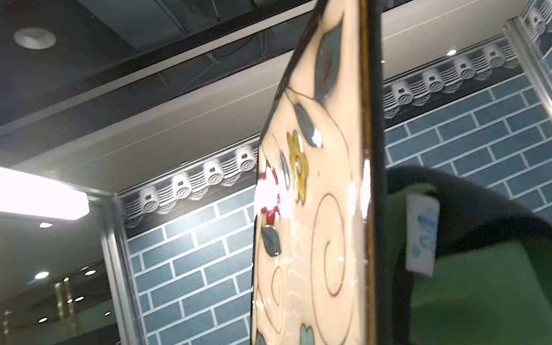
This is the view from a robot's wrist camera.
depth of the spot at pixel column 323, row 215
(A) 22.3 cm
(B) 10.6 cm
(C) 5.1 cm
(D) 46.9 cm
B
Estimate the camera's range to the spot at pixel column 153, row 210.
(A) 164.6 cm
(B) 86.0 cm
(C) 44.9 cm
B
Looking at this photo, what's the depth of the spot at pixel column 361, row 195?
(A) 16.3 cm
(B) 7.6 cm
B
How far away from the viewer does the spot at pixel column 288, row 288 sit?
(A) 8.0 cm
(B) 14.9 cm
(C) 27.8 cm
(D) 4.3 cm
B
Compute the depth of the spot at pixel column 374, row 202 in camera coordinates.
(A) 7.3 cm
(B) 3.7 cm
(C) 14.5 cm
A
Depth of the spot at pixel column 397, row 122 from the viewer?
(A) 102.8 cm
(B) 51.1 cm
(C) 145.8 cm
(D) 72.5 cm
D
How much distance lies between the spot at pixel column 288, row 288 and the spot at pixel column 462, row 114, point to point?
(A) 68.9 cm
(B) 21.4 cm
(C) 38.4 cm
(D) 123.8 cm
A
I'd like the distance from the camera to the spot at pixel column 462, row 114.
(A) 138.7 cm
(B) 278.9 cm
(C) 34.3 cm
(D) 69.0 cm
D
